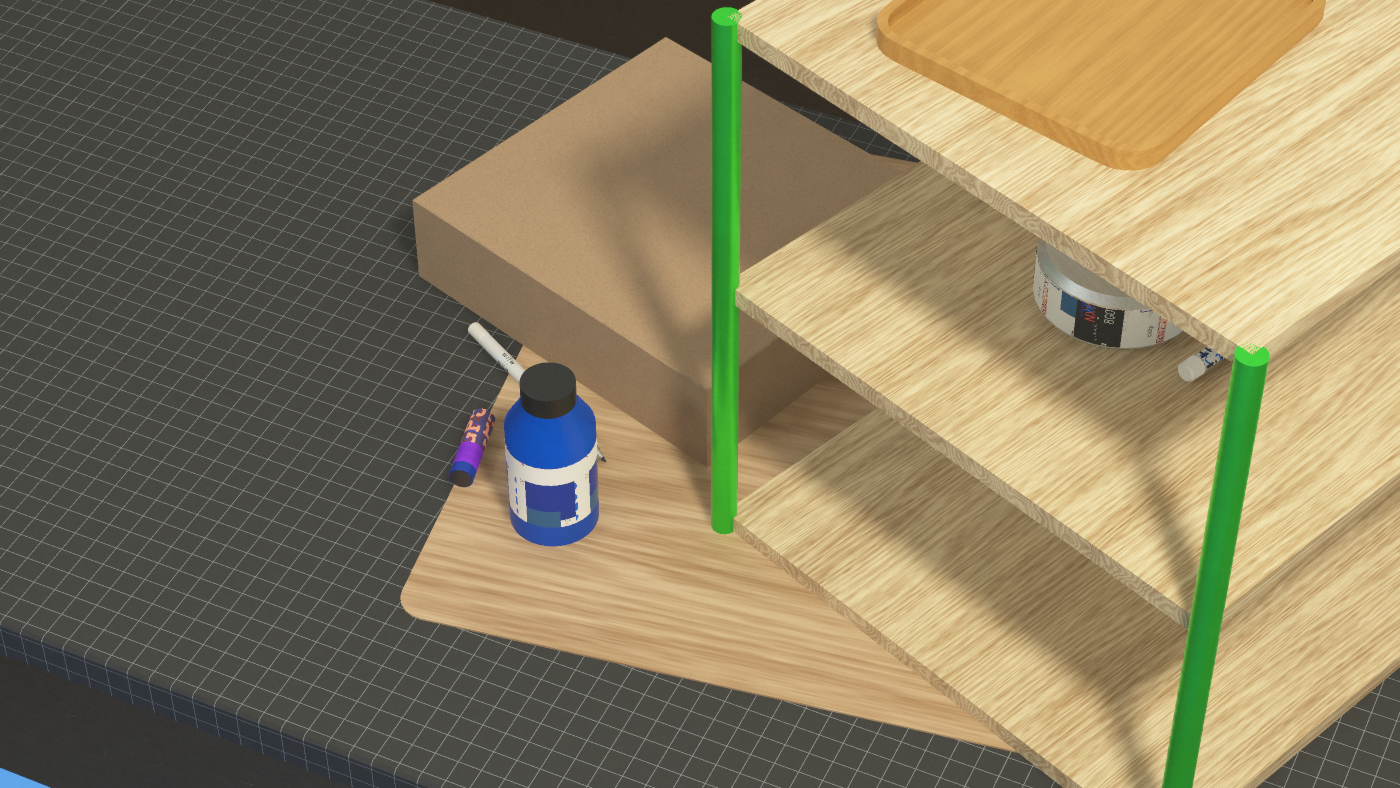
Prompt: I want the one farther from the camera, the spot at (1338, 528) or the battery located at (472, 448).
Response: It's the battery located at (472, 448).

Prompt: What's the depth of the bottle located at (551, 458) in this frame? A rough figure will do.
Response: Maybe 1.6 meters.

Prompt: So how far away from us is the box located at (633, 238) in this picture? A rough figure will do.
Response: The depth is 1.7 meters.

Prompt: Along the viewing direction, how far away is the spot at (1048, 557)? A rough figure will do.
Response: Around 1.6 meters.

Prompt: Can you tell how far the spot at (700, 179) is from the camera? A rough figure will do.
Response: 1.8 meters from the camera.

